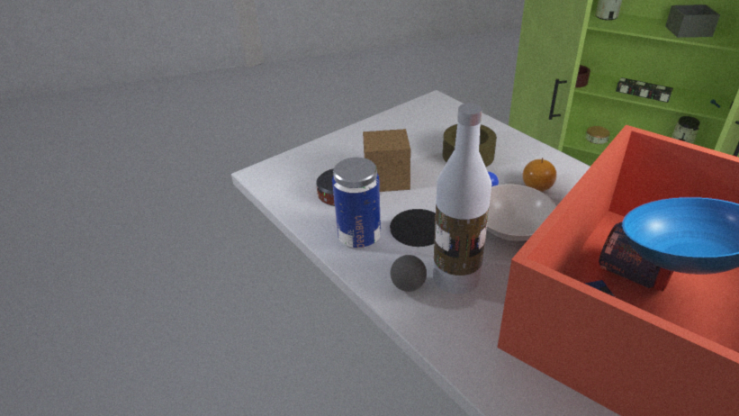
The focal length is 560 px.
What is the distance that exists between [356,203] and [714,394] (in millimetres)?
531

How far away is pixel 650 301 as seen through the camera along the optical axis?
830mm

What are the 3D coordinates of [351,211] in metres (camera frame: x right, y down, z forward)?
(-0.029, 0.005, 0.897)

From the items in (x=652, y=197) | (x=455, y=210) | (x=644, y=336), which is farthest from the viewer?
(x=652, y=197)

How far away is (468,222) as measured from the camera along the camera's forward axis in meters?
0.773

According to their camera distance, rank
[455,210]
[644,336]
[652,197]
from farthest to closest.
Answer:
[652,197]
[455,210]
[644,336]

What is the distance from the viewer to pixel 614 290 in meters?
0.850

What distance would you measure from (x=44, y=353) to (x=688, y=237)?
1766 mm

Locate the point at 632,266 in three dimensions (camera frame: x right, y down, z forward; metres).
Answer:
(0.391, 0.088, 0.822)

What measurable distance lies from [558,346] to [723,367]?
18.4 centimetres

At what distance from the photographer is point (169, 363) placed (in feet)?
5.483

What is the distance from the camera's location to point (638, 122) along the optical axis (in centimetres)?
207.9

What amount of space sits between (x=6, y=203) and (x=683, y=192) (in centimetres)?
248.2

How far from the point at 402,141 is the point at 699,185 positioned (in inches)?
19.60

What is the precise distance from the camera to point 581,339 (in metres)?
0.666

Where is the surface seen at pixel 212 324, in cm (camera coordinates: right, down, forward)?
(-49.8, 37.0, 178.1)

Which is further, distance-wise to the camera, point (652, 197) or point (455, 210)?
point (652, 197)

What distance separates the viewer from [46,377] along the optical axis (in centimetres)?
165.0

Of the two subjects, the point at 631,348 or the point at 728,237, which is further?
the point at 728,237

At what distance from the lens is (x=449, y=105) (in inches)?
52.73

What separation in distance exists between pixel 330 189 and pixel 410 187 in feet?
0.531

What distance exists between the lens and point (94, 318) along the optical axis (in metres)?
1.823
